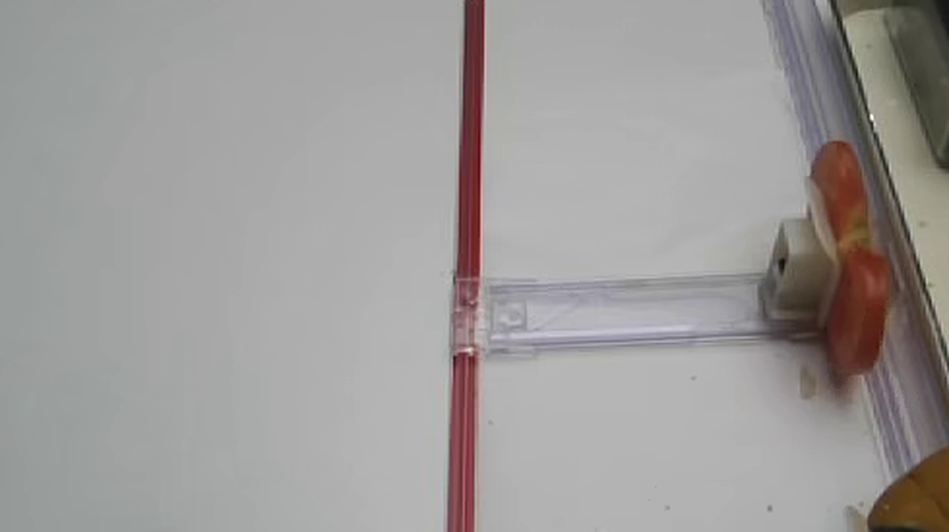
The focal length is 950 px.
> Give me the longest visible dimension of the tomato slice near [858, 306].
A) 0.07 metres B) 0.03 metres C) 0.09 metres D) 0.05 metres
D
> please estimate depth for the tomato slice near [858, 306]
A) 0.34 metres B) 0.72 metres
A
